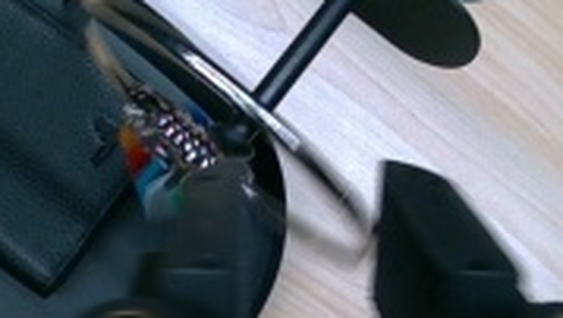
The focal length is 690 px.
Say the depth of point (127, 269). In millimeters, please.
289
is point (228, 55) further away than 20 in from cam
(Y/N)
N
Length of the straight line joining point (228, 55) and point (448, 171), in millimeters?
116
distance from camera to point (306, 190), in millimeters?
310
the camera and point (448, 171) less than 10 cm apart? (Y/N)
N
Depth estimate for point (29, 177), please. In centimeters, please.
29.0
